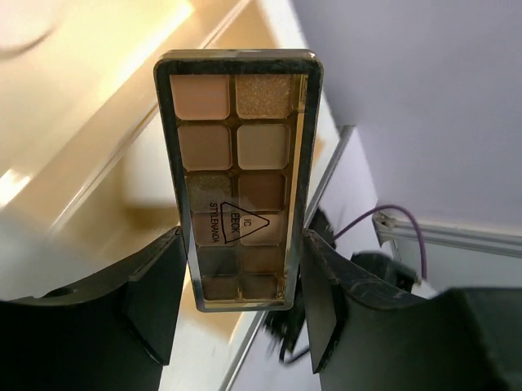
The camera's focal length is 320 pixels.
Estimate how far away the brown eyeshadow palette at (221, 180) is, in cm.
12.2
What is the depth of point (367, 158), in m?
0.650
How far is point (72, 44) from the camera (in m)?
0.211
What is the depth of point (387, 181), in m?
0.676
